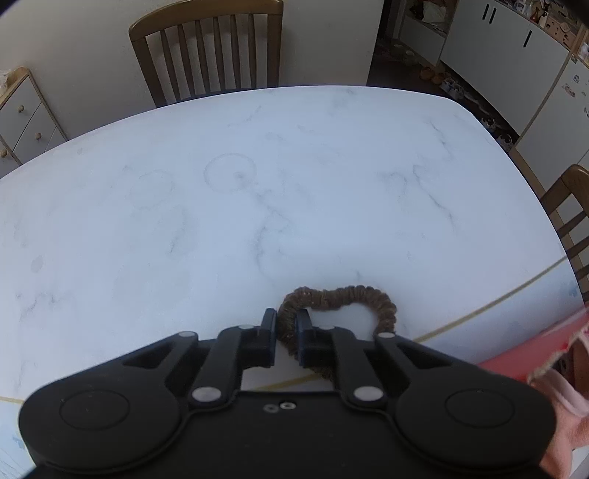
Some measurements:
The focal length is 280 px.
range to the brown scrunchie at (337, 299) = 16.9 cm
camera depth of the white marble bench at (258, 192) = 21.1 cm
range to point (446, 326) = 16.7 cm
